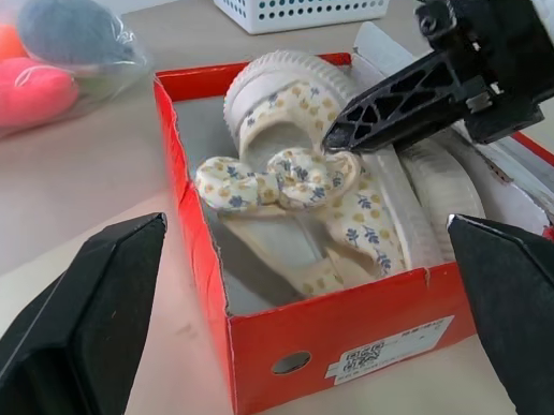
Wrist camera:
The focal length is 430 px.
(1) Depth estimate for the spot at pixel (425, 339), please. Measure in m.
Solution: 0.195 meters
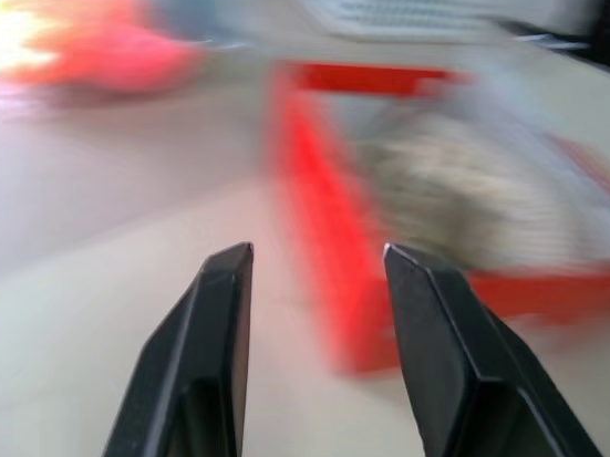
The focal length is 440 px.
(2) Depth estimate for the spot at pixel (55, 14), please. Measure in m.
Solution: 0.274 meters
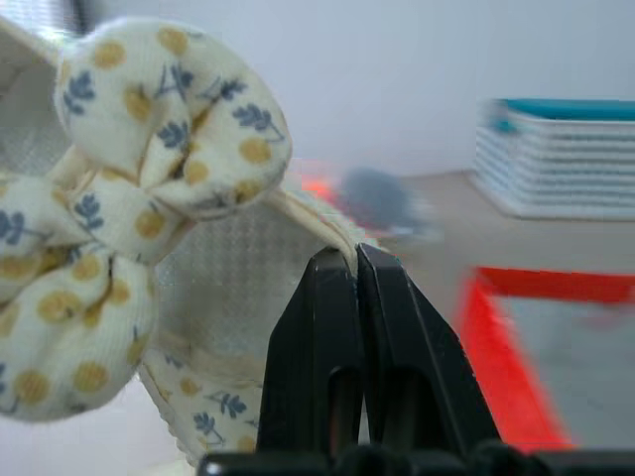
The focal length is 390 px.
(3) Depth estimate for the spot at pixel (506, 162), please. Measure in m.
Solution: 0.496 meters
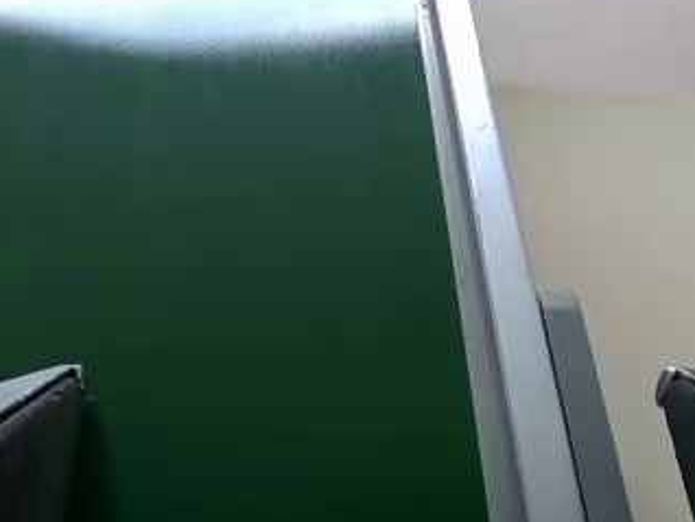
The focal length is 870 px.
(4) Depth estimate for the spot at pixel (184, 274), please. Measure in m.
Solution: 0.111 meters
